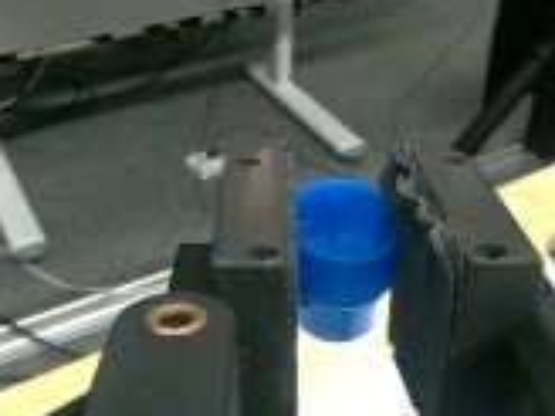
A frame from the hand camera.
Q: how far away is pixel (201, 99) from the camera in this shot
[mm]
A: About 1900 mm
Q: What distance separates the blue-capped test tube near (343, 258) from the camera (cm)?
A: About 9.4 cm
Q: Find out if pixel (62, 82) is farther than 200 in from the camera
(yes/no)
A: No
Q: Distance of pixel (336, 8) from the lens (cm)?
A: About 241.8 cm
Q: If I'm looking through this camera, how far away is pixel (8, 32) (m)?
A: About 1.531 m
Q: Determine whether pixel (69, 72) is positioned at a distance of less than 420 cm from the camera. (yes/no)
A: Yes
